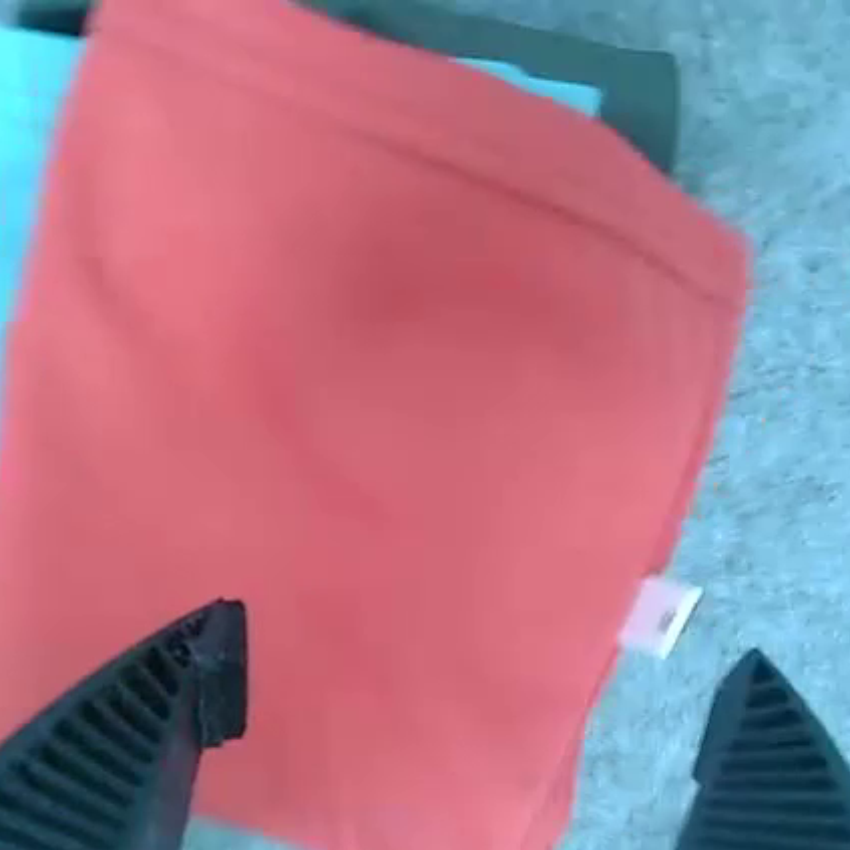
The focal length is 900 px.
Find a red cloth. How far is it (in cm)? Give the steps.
Position in the image: (372, 336)
Edge pixels: (235, 821), (446, 60)
Apparent size = sqrt((446 - 235)^2 + (821 - 60)^2) = 790 px
True size: about 16.7 cm
Distance = focal length * true size / apparent size = 900 * 16.7 / 790 = 19.0 cm
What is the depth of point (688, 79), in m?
0.237
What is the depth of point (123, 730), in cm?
10.2
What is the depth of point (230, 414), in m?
0.192
